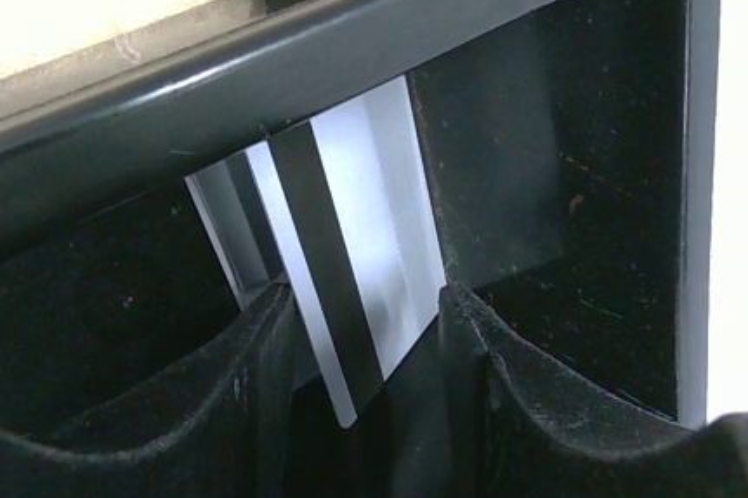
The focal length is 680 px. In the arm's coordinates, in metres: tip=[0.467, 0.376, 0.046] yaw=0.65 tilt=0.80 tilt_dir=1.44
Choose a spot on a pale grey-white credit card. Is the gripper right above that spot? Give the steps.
Pale grey-white credit card: at (370, 214)
Spot straight below the gripper: (327, 270)
Error right in the picture ≈ 0.014 m
Error up in the picture ≈ 0.011 m
Picture right, in the arm's axes = (cos(yaw), sin(yaw)) = (cos(0.65), sin(0.65)) = (0.796, 0.605)
Picture up, in the arm's axes = (-sin(yaw), cos(yaw)) = (-0.605, 0.796)
Move = error right * picture right + error up * picture up = 0.014 * (0.796, 0.605) + 0.011 * (-0.605, 0.796) = (0.004, 0.017) m
Target = tip + move = (0.467, 0.376) + (0.004, 0.017) = (0.471, 0.393) m
Distance to move = sqrt(0.004^2 + 0.017^2) = 0.017 m
Lined up (within 0.02 m)? 0.017 < 0.02, so yes
